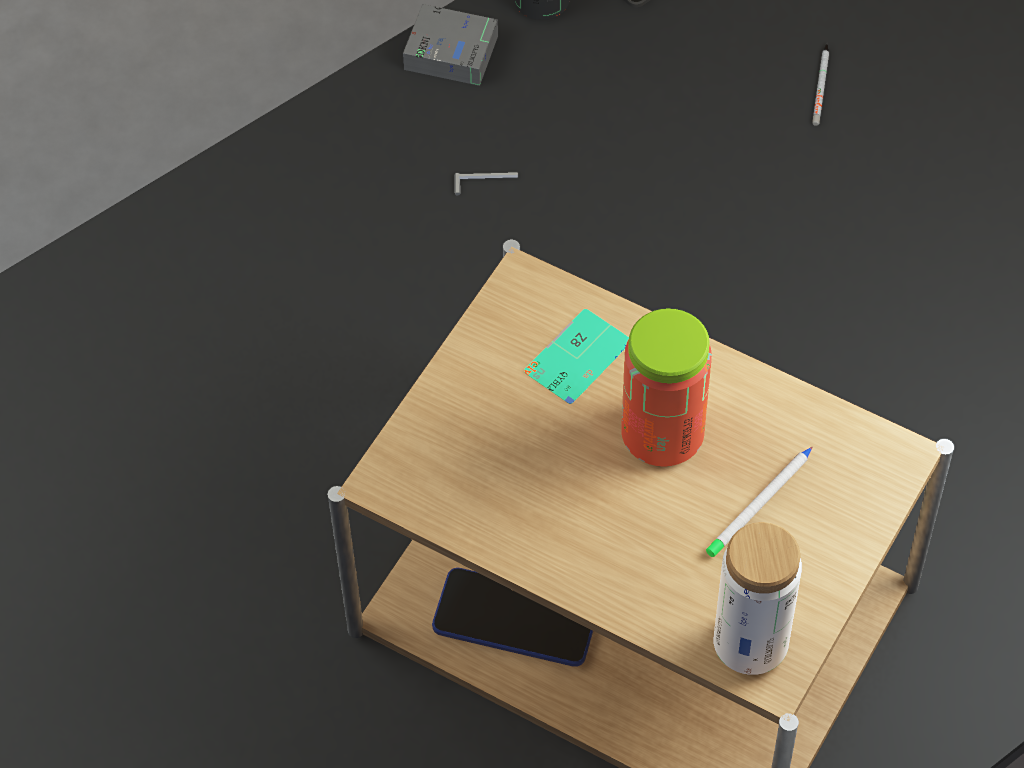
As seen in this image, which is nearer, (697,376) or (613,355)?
(697,376)

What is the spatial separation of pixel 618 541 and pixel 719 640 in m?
0.14

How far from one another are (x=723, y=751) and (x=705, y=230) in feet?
1.91

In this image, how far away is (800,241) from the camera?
258.5 centimetres

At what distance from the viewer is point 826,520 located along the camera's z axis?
212.3 centimetres

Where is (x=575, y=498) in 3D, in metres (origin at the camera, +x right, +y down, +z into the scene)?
(0.053, 0.096, 2.137)

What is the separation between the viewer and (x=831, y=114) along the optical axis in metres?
2.67

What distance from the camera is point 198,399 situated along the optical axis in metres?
2.49

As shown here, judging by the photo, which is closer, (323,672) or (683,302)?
(323,672)

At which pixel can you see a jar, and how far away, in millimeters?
[757,598], 1934 millimeters

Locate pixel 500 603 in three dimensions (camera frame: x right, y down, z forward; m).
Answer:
(-0.011, 0.201, 2.343)

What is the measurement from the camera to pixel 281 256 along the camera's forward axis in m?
2.58

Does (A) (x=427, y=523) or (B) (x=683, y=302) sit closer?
(A) (x=427, y=523)

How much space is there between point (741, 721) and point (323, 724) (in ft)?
1.23

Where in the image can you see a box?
(450, 44)

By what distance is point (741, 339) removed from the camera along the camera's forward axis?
2522 millimetres

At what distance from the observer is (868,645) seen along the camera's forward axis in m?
2.32

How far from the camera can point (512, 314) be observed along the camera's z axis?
223.8 centimetres

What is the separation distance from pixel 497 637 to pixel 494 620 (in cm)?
1.8
